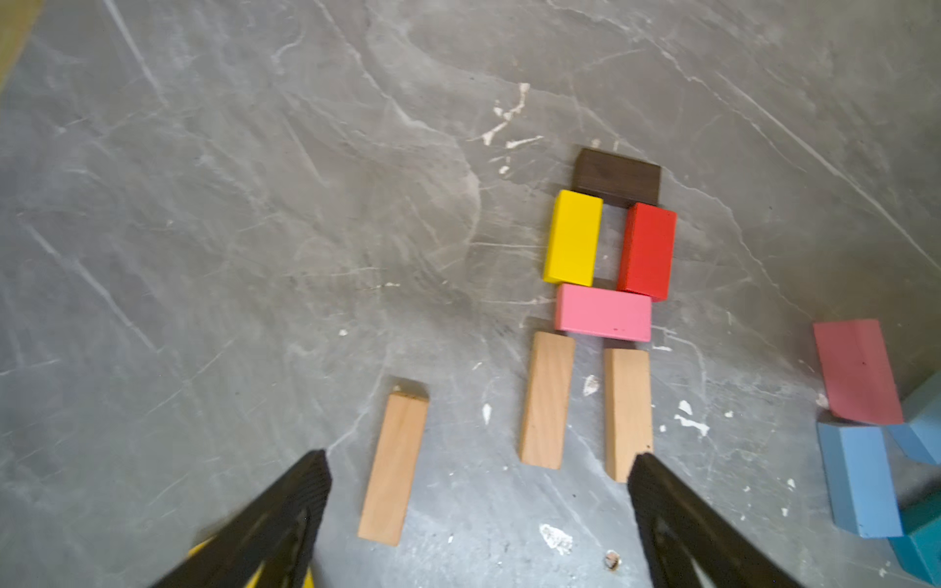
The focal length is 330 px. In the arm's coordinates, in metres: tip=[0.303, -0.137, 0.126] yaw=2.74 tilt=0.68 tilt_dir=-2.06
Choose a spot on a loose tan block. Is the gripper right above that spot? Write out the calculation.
Loose tan block: pixel (394, 465)
Where the gripper would land: (459, 408)
Error right in the image: about -0.038 m
Error up in the image: about -0.028 m
Image right, in the arm's axes = (cos(yaw), sin(yaw)) = (cos(2.74), sin(2.74)) = (-0.920, 0.391)
Image up, in the arm's axes = (-sin(yaw), cos(yaw)) = (-0.391, -0.920)
Move = error right * image right + error up * image up = -0.038 * (-0.920, 0.391) + (-0.028) * (-0.391, -0.920) = (0.046, 0.011) m
Goal = tip + move = (0.303, -0.137) + (0.046, 0.011) = (0.349, -0.126) m
Distance to move = sqrt(0.046^2 + 0.011^2) = 0.047 m
Lined up (within 0.02 m)? 0.047 >= 0.02, so no
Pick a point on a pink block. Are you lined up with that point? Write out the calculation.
Pink block: pixel (603, 311)
Where the gripper would land: (459, 408)
Error right in the image: about 0.094 m
Error up in the image: about 0.057 m
Image right, in the arm's axes = (cos(yaw), sin(yaw)) = (cos(2.74), sin(2.74)) = (-0.920, 0.391)
Image up, in the arm's axes = (-sin(yaw), cos(yaw)) = (-0.391, -0.920)
Move = error right * image right + error up * image up = 0.094 * (-0.920, 0.391) + 0.057 * (-0.391, -0.920) = (-0.109, -0.016) m
Goal = tip + move = (0.303, -0.137) + (-0.109, -0.016) = (0.194, -0.153) m
Distance to move = sqrt((-0.109)^2 + (-0.016)^2) = 0.110 m
Lined up (within 0.02 m)? 0.110 >= 0.02, so no
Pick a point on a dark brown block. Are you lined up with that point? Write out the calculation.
Dark brown block: pixel (616, 177)
Where the gripper would land: (459, 408)
Error right in the image: about 0.111 m
Error up in the image: about 0.148 m
Image right, in the arm's axes = (cos(yaw), sin(yaw)) = (cos(2.74), sin(2.74)) = (-0.920, 0.391)
Image up, in the arm's axes = (-sin(yaw), cos(yaw)) = (-0.391, -0.920)
Move = error right * image right + error up * image up = 0.111 * (-0.920, 0.391) + 0.148 * (-0.391, -0.920) = (-0.160, -0.093) m
Goal = tip + move = (0.303, -0.137) + (-0.160, -0.093) = (0.143, -0.230) m
Distance to move = sqrt((-0.160)^2 + (-0.093)^2) = 0.185 m
Lined up (within 0.02 m)? 0.185 >= 0.02, so no
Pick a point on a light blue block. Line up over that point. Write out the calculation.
Light blue block: pixel (860, 479)
Where the gripper would land: (459, 408)
Error right in the image: about 0.252 m
Error up in the image: about -0.041 m
Image right, in the arm's axes = (cos(yaw), sin(yaw)) = (cos(2.74), sin(2.74)) = (-0.920, 0.391)
Image up, in the arm's axes = (-sin(yaw), cos(yaw)) = (-0.391, -0.920)
Move = error right * image right + error up * image up = 0.252 * (-0.920, 0.391) + (-0.041) * (-0.391, -0.920) = (-0.216, 0.136) m
Goal = tip + move = (0.303, -0.137) + (-0.216, 0.136) = (0.087, -0.001) m
Distance to move = sqrt((-0.216)^2 + 0.136^2) = 0.255 m
Lined up before the move (within 0.02 m)? 0.255 >= 0.02, so no
